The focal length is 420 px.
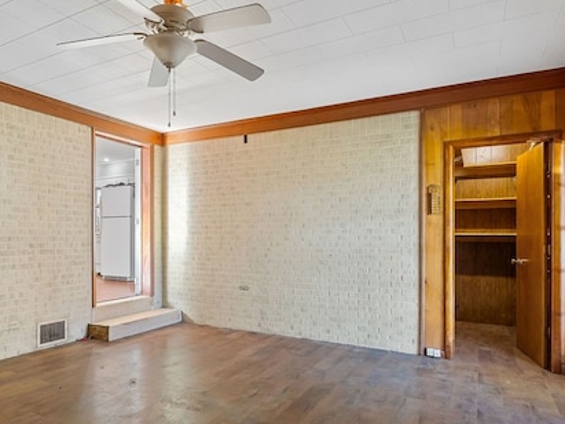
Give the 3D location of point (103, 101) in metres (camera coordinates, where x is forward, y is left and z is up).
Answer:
(4.89, 2.14, 1.31)

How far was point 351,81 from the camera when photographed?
15.1ft

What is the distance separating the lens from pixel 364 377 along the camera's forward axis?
396cm

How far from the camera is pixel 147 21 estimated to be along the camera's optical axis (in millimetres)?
2659

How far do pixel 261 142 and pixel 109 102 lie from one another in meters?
2.05

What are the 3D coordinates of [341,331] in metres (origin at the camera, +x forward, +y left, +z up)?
(5.20, -0.70, -1.46)

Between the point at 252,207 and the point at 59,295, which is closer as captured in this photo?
the point at 59,295

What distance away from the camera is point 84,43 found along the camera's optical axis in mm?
2685

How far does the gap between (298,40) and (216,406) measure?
9.76ft

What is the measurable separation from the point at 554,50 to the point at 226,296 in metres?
4.47

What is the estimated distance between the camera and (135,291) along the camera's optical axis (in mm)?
6406

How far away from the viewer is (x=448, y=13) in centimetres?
329

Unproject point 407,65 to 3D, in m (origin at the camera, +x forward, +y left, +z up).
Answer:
(4.23, -1.13, 1.35)

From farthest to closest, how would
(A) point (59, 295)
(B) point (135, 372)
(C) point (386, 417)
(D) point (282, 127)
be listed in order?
(D) point (282, 127) > (A) point (59, 295) > (B) point (135, 372) > (C) point (386, 417)

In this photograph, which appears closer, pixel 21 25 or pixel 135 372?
pixel 21 25

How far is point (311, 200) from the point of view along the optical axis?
551 centimetres

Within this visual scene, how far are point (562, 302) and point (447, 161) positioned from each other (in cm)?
174

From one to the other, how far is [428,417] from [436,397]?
1.56 feet

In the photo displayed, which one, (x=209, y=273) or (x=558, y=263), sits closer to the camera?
(x=558, y=263)

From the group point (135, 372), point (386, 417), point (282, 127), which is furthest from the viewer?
point (282, 127)

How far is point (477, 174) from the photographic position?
6.57 meters

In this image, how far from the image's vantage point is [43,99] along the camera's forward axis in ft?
15.3

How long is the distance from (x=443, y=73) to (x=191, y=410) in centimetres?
389
